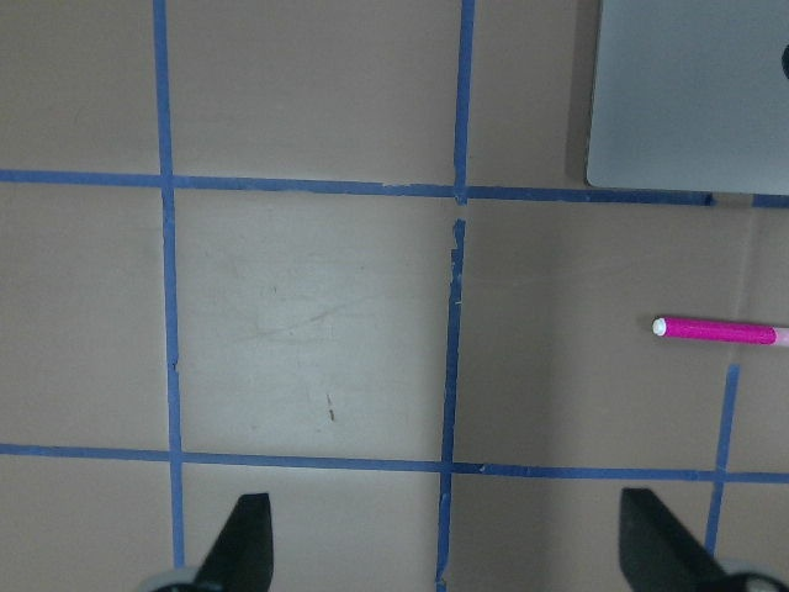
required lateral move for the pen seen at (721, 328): Right
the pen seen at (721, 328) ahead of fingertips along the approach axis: 31.7cm
